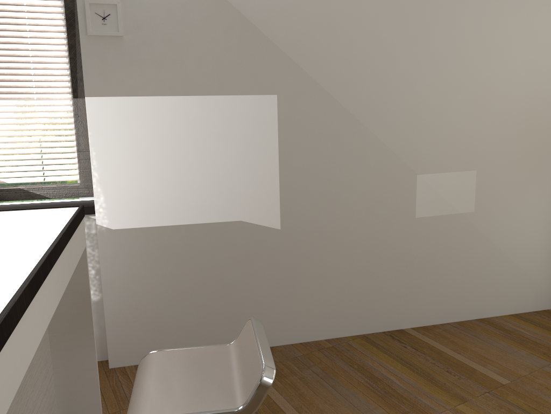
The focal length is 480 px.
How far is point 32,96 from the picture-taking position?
2.85 m

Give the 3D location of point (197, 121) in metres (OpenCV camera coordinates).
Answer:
(-0.46, -0.50, 2.81)

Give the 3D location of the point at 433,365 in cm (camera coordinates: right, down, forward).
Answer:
(98, 98, 296)

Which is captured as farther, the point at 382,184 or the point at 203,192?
the point at 382,184

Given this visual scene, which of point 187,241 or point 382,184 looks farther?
point 382,184

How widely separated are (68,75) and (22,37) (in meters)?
0.31

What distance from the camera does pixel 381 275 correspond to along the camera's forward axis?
3.32 metres

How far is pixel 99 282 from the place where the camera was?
2.96m

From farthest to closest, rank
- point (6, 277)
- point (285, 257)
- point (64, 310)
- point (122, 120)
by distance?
1. point (285, 257)
2. point (122, 120)
3. point (64, 310)
4. point (6, 277)

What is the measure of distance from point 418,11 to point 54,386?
2987 millimetres

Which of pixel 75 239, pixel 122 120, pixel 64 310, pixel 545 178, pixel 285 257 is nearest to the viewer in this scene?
pixel 75 239

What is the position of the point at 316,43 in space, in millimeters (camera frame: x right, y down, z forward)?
(246, -987, 2894)

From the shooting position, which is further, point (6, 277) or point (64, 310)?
point (64, 310)

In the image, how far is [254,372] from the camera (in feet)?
4.60

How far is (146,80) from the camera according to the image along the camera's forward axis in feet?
8.85

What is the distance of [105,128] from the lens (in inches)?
106

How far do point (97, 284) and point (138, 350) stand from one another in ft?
1.60

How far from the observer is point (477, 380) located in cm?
280

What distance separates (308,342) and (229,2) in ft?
7.26

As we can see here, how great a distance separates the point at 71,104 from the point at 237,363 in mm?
2073

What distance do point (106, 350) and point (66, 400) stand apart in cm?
67

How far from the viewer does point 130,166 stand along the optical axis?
2.76 metres

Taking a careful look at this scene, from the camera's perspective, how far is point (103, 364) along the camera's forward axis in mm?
3018
